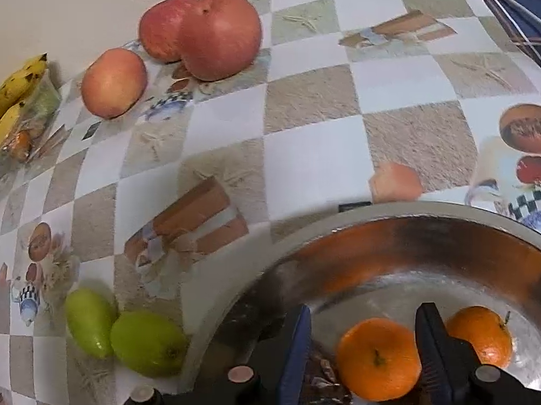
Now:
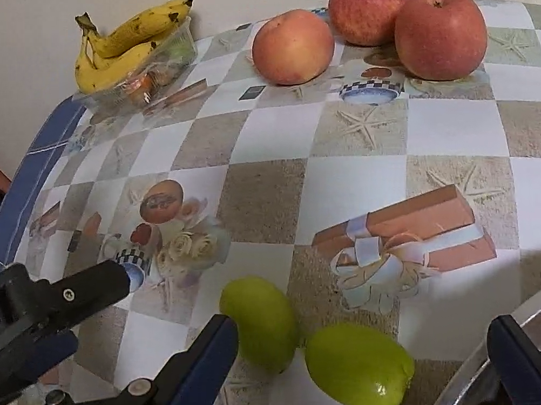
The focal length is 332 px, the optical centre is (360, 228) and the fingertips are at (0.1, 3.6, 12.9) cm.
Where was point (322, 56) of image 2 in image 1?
[131, 86]
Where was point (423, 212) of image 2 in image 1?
[190, 207]
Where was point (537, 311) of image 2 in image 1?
[254, 279]
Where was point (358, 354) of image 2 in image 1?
[133, 333]
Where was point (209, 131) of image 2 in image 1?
[63, 174]
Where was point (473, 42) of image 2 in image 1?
[239, 36]
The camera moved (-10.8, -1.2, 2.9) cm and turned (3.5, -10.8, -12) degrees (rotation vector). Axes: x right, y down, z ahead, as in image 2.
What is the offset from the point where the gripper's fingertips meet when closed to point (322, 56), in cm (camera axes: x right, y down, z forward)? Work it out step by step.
In image 1: (131, 86)
Lens distortion: too large to triangulate
Depth by eye ≈ 25.9 cm
Right of the camera ≈ -3.3 cm
Down from the camera ≈ -14.9 cm
Offset = (right, down, depth) - fingertips = (-3.3, -14.9, 25.9) - (0.1, 3.6, 12.9) = (-3.4, -18.5, 13.0) cm
Between the fingers? no
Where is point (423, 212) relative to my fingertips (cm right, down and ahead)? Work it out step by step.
In image 1: (190, 207)
Lens distortion: too large to triangulate
Depth by eye ≈ 19.4 cm
Right of the camera = (x - centre x) · depth / focal length = (423 - 360) · 19.4 / 332 = 3.7 cm
Down from the camera = (y - centre y) · depth / focal length = (212 - 228) · 19.4 / 332 = -0.9 cm
Offset = (right, down, depth) - fingertips = (3.7, -0.9, 19.4) - (0.1, 3.6, 12.9) = (3.6, -4.5, 6.5) cm
Between the fingers? no
